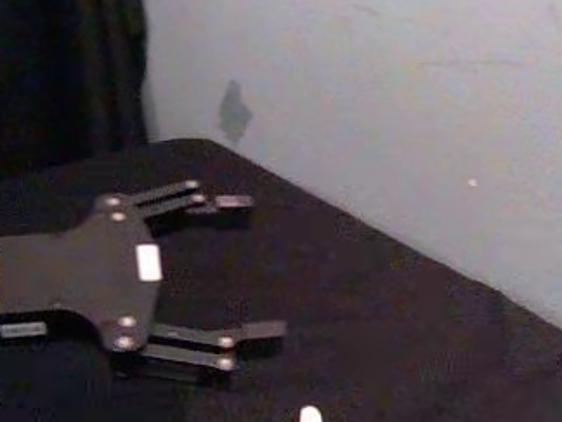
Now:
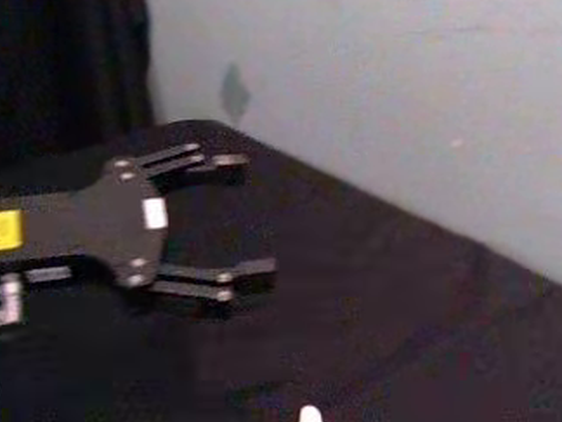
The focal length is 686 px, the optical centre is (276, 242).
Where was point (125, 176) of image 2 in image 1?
[117, 216]
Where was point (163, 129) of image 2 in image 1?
[159, 151]
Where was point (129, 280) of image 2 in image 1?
[117, 342]
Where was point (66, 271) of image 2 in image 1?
[44, 327]
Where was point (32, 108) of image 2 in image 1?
[19, 118]
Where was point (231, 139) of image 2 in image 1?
[231, 166]
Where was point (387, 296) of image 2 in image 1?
[397, 348]
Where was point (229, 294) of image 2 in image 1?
[232, 362]
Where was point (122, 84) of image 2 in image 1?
[115, 97]
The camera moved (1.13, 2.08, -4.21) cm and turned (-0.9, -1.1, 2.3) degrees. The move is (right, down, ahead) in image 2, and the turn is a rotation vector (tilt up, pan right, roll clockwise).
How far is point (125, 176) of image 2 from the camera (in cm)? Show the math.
Match in image 1: (117, 216)
Lens distortion: small
Without the rotation = (117, 216) rotated by (0.9, 1.1, -2.3) degrees = (130, 211)
Shift in y = 211 − 176 = 35 px
Pixels from centre = 211 − 242 = -31 px
Depth = (focal length × move down − pixels from centre × move ahead) / shift = (686 × 2.08 − (-31) × (-4.21)) / 35 = (1426.88 − 130.51) / 35 = 1296.37 / 35 = 37.0 cm
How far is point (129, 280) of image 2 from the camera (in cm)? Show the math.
Match in image 1: (117, 342)
Lens distortion: small
Without the rotation = (117, 342) rotated by (0.9, 1.1, -2.3) degrees = (135, 337)
Shift in y = 337 − 280 = 57 px
Pixels from centre = 337 − 242 = 95 px
Depth = (focal length × move down − pixels from centre × move ahead) / shift = (686 × 2.08 − 95 × (-4.21)) / 57 = (1426.88 − (-399.95)) / 57 = 1826.83 / 57 = 32.0 cm
